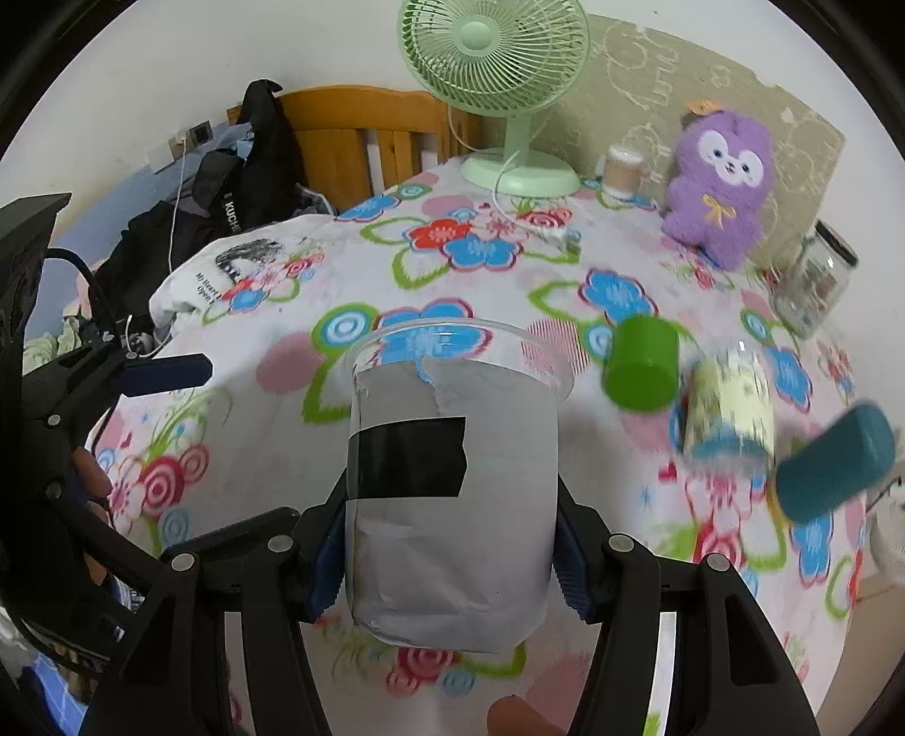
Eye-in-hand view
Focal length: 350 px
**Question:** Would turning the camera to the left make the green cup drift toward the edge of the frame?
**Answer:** yes

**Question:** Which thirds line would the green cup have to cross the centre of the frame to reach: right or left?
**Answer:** left

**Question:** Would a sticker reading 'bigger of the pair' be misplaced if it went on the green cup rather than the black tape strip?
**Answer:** no

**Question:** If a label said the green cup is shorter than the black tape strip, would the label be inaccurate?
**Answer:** yes

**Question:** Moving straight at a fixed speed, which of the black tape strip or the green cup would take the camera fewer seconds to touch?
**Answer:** the black tape strip

